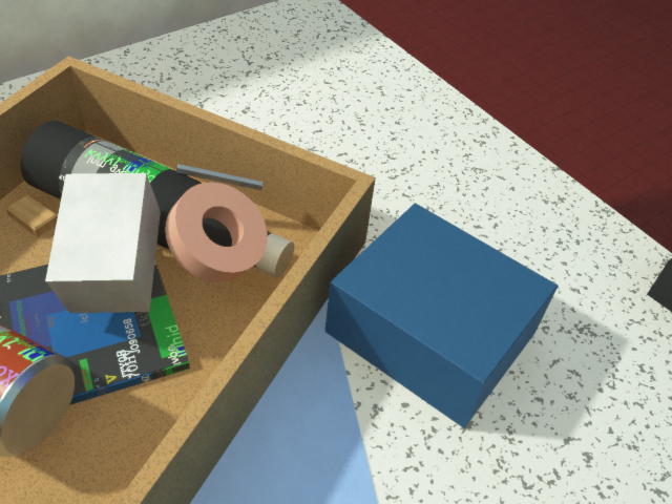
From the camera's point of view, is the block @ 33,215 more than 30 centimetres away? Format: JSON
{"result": true}
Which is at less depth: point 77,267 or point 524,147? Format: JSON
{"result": "point 77,267"}
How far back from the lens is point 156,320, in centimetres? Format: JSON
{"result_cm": 52.1}
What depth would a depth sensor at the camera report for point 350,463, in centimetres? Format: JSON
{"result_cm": 47.1}
